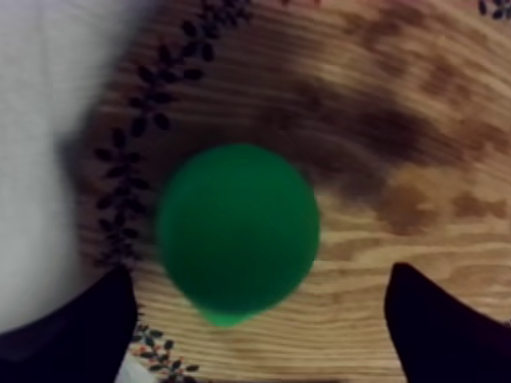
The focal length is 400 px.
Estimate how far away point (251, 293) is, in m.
0.136
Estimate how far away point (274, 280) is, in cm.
13.6
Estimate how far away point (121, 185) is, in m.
0.160
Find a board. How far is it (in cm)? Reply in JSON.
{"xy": [433, 133], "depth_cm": 18.1}
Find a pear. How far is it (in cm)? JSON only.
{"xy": [239, 228], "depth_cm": 12.9}
